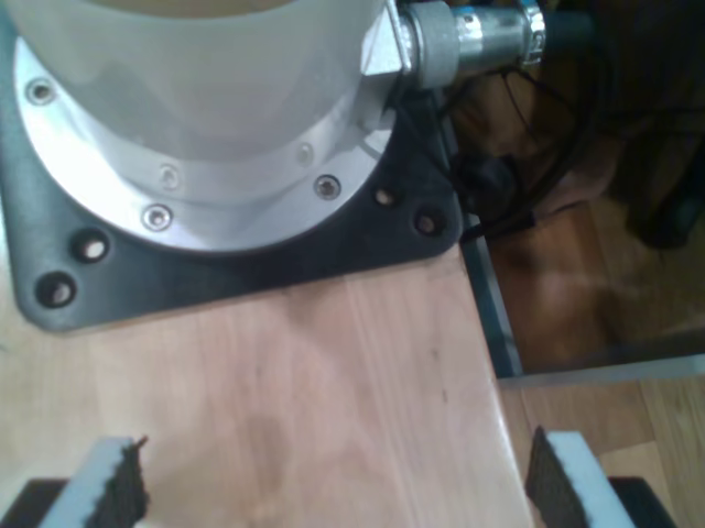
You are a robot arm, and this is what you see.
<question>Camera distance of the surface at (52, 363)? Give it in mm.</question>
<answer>about 208 millimetres</answer>
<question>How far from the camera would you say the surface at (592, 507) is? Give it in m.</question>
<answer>about 0.101 metres</answer>
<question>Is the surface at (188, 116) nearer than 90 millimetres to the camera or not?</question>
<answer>no</answer>
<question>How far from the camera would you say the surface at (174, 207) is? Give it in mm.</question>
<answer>about 183 millimetres</answer>
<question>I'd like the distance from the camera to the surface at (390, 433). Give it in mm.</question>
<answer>about 218 millimetres</answer>
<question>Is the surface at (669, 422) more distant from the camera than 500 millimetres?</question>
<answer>yes</answer>
